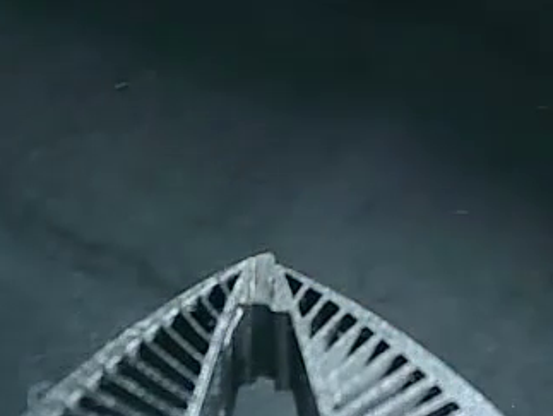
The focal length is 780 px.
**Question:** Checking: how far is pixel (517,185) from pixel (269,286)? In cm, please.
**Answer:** 19.9

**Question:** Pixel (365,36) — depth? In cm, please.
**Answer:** 34.3

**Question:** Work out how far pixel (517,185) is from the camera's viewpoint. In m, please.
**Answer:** 0.300

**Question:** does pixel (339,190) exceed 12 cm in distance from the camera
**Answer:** Yep.

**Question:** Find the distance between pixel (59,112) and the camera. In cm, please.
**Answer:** 27.7

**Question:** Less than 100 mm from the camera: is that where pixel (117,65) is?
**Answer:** Nope.

